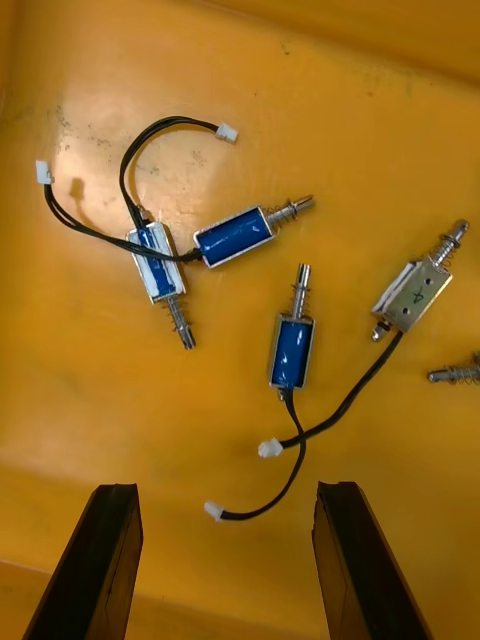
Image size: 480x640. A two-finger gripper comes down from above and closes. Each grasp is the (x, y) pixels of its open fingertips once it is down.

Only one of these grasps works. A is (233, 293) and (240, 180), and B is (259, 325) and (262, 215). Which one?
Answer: A

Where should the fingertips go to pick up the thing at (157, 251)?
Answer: [[125, 145], [259, 273]]

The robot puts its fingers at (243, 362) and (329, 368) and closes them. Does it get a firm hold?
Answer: Yes

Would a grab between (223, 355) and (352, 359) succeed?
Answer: Yes

